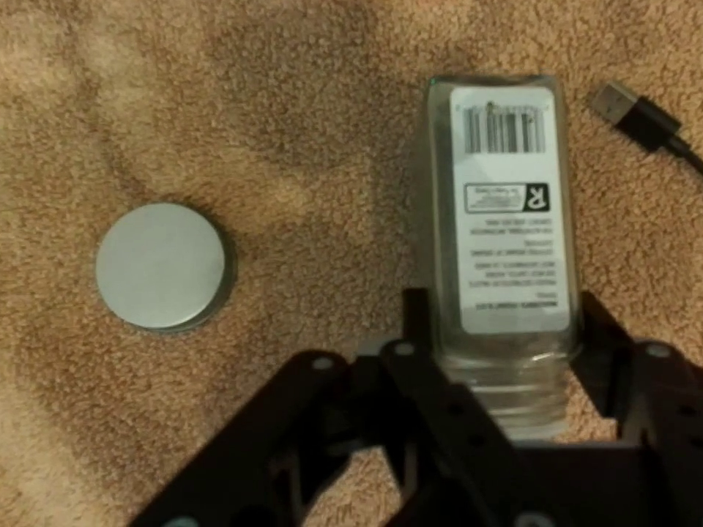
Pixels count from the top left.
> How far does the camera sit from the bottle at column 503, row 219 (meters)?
The depth is 0.147 meters.
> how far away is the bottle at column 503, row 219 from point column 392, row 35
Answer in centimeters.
It comes to 9.4 centimeters.
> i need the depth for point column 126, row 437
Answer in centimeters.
18.5 centimeters.
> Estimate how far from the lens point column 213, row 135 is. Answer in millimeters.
Depth: 198 millimeters.
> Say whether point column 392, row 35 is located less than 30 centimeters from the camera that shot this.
Yes.
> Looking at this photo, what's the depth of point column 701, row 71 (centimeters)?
The camera is 19.2 centimeters from point column 701, row 71.
